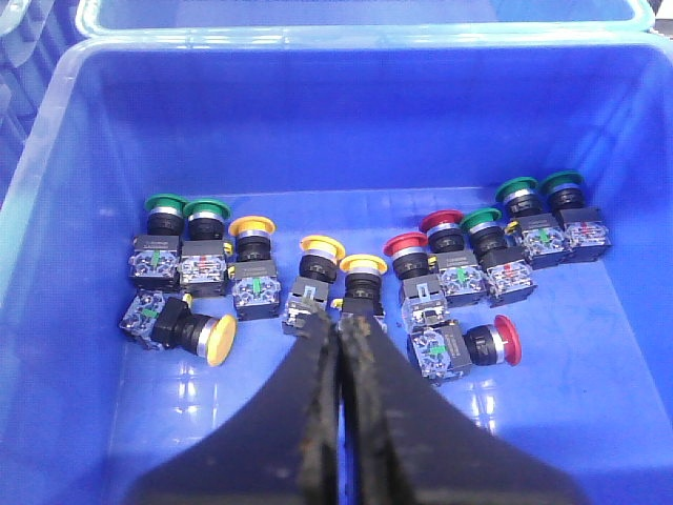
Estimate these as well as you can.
How much distance separates the camera from the blue crate at pixel (63,117)?
[A] 0.504 meters
[B] 0.822 meters
[C] 1.343 meters
[D] 0.308 meters
Answer: D
Report the depth value at the yellow button at pixel (363,264).
[A] 0.411 meters
[B] 0.231 meters
Answer: A
Is the spot at (492,33) in excess of 0.25 meters from the lens?
[A] Yes
[B] No
Answer: A
